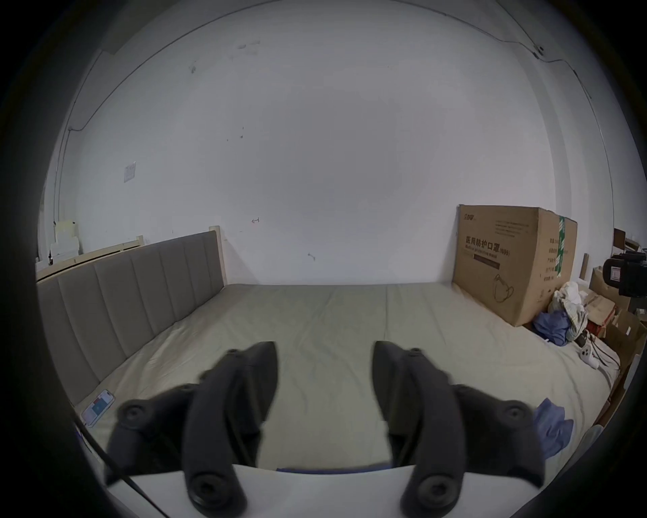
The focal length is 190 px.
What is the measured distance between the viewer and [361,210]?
3.404 feet

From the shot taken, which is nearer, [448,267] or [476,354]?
[476,354]

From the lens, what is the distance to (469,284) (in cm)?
89.7

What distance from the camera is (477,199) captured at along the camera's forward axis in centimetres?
95.8

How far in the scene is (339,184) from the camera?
39.75 inches

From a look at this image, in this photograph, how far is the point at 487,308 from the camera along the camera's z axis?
0.69 m

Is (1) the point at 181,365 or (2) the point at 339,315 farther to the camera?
(2) the point at 339,315

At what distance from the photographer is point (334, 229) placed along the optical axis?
3.518ft

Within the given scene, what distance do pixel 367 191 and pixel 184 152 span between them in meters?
1.30

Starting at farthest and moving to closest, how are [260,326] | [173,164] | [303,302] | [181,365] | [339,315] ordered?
[173,164]
[303,302]
[339,315]
[260,326]
[181,365]

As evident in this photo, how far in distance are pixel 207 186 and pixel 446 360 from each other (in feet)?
4.92

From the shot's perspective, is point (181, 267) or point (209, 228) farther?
point (209, 228)

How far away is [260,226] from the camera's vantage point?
1090mm

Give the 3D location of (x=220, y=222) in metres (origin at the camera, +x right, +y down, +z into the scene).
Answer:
(-0.662, -0.239, 1.095)

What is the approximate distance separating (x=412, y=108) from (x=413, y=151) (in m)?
0.31

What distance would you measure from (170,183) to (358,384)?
1.64m

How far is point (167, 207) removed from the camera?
1.09 meters

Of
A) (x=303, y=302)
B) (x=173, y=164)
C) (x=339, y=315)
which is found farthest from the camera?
(x=173, y=164)

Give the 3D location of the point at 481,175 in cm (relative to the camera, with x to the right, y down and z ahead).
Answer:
(105.9, -56.3, 91.3)

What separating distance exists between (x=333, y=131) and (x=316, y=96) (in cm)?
27.7

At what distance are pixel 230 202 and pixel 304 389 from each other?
108.4 cm

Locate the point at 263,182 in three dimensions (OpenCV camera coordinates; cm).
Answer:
(-35.3, -45.4, 102.7)

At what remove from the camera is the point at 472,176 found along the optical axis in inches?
36.36
